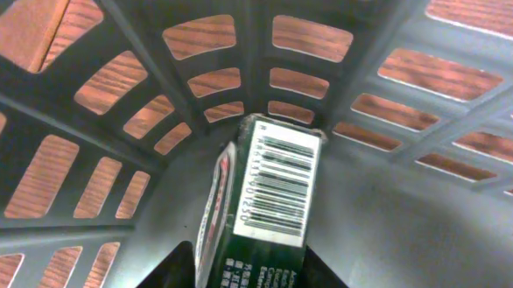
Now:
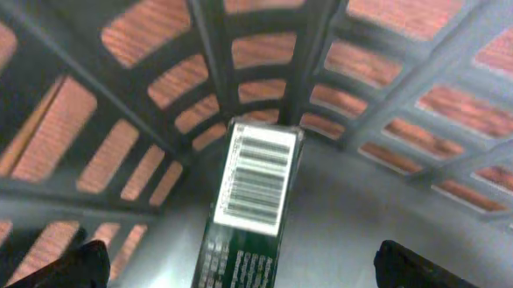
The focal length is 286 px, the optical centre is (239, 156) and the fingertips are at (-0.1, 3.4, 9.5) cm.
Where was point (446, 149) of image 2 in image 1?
[422, 119]
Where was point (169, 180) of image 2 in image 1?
[137, 191]
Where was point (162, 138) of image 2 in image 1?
[114, 148]
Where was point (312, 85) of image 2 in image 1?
[268, 69]
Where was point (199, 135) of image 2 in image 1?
[161, 138]
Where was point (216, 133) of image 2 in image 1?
[183, 133]
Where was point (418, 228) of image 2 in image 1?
[410, 207]
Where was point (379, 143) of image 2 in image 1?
[352, 122]
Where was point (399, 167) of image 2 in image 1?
[378, 145]
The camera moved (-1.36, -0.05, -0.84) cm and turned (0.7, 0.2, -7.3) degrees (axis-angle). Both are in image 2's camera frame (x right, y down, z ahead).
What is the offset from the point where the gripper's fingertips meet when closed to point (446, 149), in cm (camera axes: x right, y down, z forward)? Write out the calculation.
Match in image 1: (422, 119)
Lens distortion: small
Without the rotation = (422, 119) rotated by (-0.7, -0.2, 7.3) degrees = (423, 146)
Disparity in x = 423 − 446 = -23 px
Pixels from centre = 423 − 239 = 184 px
Depth = (focal length × move right − pixels from centre × move ahead) / disparity = (286 × (-1.36) − 184 × (-0.84)) / (-23) = (-388.96 − (-154.56)) / (-23) = -234.4 / (-23) = 10.2 cm
Right of the camera = (x − centre x) × depth / focal length = (446 − 239) × 10.2 / 286 = 7.4 cm
Down from the camera = (y − centre y) × depth / focal length = (149 − 156) × 10.2 / 286 = -0.2 cm
Offset = (right, down, depth) − fingertips = (7.4, -0.2, 10.2) − (-0.1, 3.4, 9.5) = (7.5, -3.6, 0.7) cm
Would the fingertips close on that exact spot? no
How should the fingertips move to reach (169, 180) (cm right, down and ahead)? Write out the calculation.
Match in image 1: (137, 191)
Lens distortion: small
Without the rotation = (137, 191) rotated by (-0.7, -0.2, 7.3) degrees = (132, 181)
Disparity in x = 132 − 169 = -37 px
Pixels from centre = 132 − 239 = -107 px
Depth = (focal length × move right − pixels from centre × move ahead) / disparity = (286 × (-1.36) − (-107) × (-0.84)) / (-37) = (-388.96 − 89.88) / (-37) = -478.84 / (-37) = 12.9 cm
Right of the camera = (x − centre x) × depth / focal length = (169 − 239) × 12.9 / 286 = -3.2 cm
Down from the camera = (y − centre y) × depth / focal length = (180 − 156) × 12.9 / 286 = 1.1 cm
Offset = (right, down, depth) − fingertips = (-3.2, 1.1, 12.9) − (-0.1, 3.4, 9.5) = (-3.1, -2.3, 3.4) cm
Would the fingertips close on that exact spot? no
